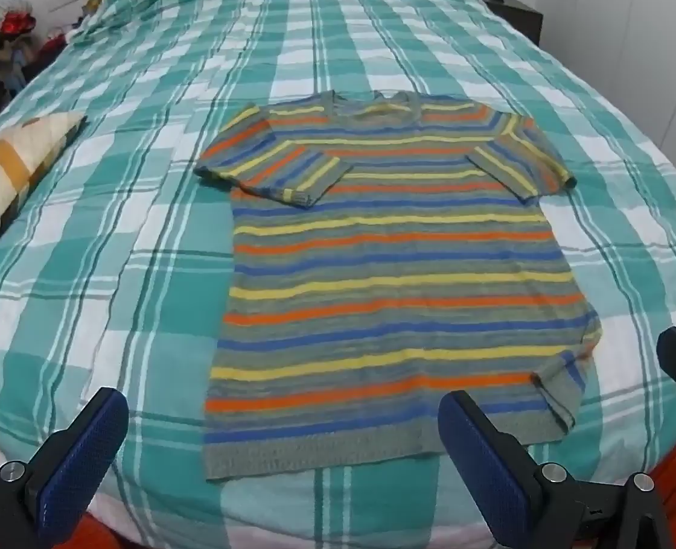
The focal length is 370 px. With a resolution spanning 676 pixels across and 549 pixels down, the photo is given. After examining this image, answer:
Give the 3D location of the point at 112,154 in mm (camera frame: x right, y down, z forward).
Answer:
(-329, -184, 461)

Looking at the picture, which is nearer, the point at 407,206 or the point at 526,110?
the point at 407,206

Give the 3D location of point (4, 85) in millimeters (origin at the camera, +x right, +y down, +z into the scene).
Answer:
(-1631, -1008, 1125)

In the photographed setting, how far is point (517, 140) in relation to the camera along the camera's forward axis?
0.443m

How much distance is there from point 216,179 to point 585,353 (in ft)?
1.390

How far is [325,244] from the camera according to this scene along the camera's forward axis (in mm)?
350

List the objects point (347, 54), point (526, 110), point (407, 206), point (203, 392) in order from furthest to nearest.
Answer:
point (347, 54) → point (526, 110) → point (407, 206) → point (203, 392)

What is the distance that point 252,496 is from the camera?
234 millimetres

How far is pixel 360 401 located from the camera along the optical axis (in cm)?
26.2

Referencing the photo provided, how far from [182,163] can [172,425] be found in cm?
33.1

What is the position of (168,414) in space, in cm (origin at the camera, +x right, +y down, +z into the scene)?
(-12.8, 10.9, 25.0)

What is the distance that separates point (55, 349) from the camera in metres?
0.273

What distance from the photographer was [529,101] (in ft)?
1.777

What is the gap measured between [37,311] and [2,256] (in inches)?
6.17

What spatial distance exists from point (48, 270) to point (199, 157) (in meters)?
0.227

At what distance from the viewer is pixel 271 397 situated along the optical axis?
0.263 m

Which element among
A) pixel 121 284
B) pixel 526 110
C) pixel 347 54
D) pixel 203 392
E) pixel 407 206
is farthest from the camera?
pixel 347 54

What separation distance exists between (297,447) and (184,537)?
0.450 feet

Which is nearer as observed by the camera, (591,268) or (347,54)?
(591,268)

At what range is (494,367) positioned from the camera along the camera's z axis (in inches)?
10.74

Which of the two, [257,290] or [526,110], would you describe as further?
[526,110]

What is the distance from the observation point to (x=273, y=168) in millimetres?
412

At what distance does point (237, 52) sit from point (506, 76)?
580mm
